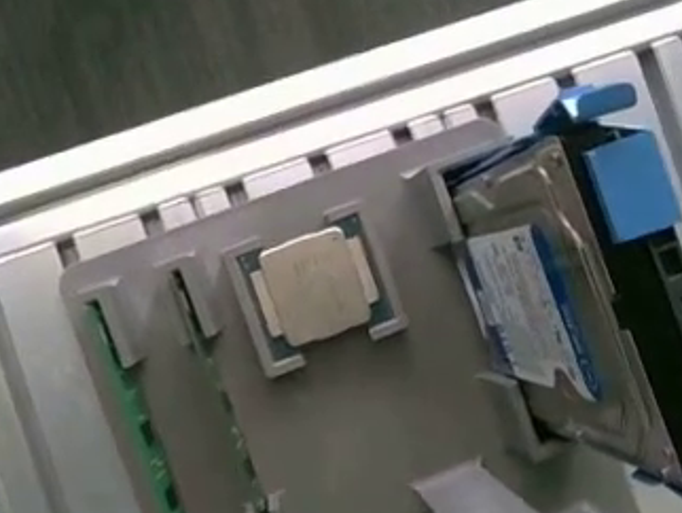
- Given the point at (291, 22) and the holder located at (350, 450), return the one farther from the camera.
- I think the point at (291, 22).
- If I'm looking through this camera, how far away is the point at (522, 355)?
- Close to 32.6 centimetres.
- Between the ram located at (140, 458) and the drive located at (541, 299), which is further from where the shot was taken?
- It would be the ram.
- Report the depth value at the processor located at (312, 285).
- It's about 35.5 centimetres away.
- Which of the two, the point at (558, 238) or the point at (77, 361), is further from the camera?
- The point at (77, 361), it's more distant.
- Please tell me the depth of the point at (62, 119) as seen from the camera.
- It's roughly 119.2 centimetres from the lens.
- is the point at (172, 34) further away than 50 centimetres from cam
Yes or no?
- Yes
- How far does the camera sit from the point at (545, 280)?
- It's about 27.1 centimetres away.
